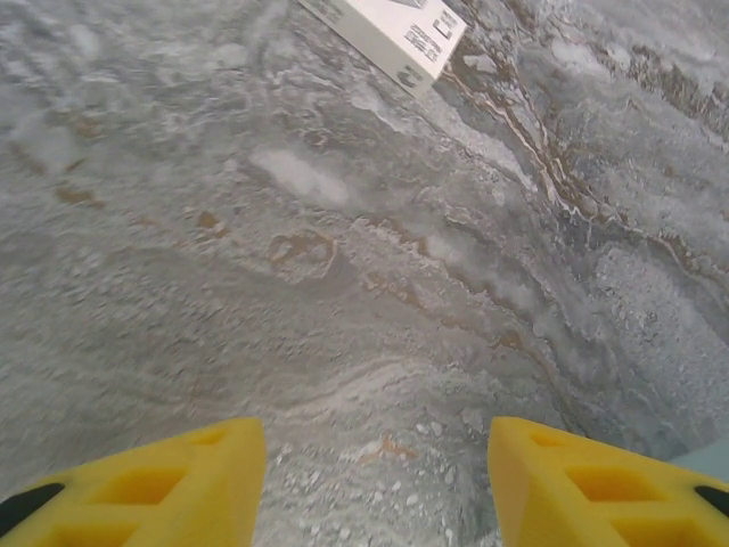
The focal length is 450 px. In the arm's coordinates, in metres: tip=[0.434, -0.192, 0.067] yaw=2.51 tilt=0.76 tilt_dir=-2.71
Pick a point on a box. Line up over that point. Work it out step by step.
Box: at (408, 39)
Where the gripper would land: (310, 418)
Error right in the image ≈ 0.026 m
Error up in the image ≈ 0.126 m
Image right, in the arm's axes = (cos(yaw), sin(yaw)) = (cos(2.51), sin(2.51)) = (-0.807, 0.590)
Image up, in the arm's axes = (-sin(yaw), cos(yaw)) = (-0.590, -0.807)
Move = error right * image right + error up * image up = 0.026 * (-0.807, 0.590) + 0.126 * (-0.590, -0.807) = (-0.095, -0.086) m
Goal = tip + move = (0.434, -0.192) + (-0.095, -0.086) = (0.339, -0.278) m
Length of the move = sqrt((-0.095)^2 + (-0.086)^2) = 0.128 m
Lined up before moving (within 0.02 m)? 0.128 >= 0.02, so no
